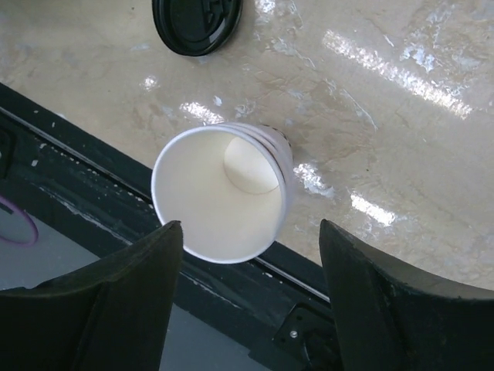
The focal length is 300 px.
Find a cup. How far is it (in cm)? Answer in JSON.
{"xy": [228, 178], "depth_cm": 33.5}
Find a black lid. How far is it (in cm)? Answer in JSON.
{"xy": [193, 27], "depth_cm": 28.4}
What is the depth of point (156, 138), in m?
0.34
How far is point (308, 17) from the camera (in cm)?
27.3
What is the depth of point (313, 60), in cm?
28.2
